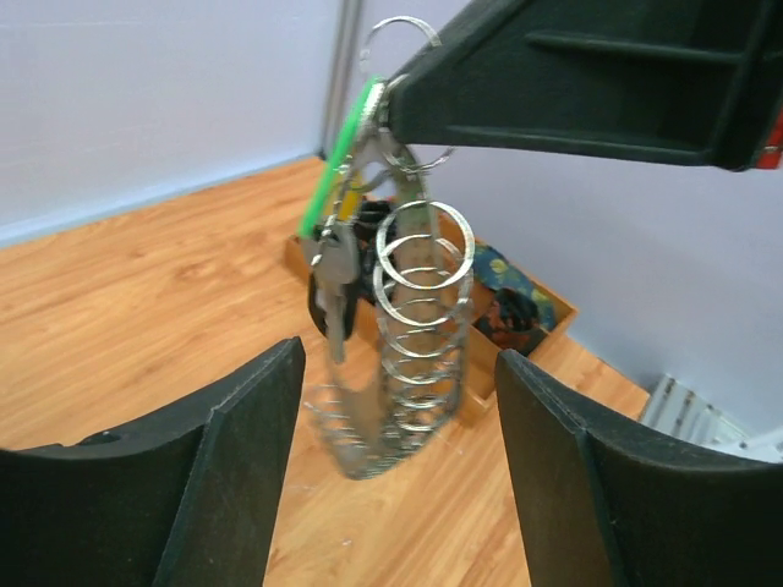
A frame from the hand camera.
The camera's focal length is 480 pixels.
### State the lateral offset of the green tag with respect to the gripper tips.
Left: 2.0 cm.

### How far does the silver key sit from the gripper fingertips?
Around 4.0 cm.

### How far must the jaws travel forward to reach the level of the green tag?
Around 0.9 cm.

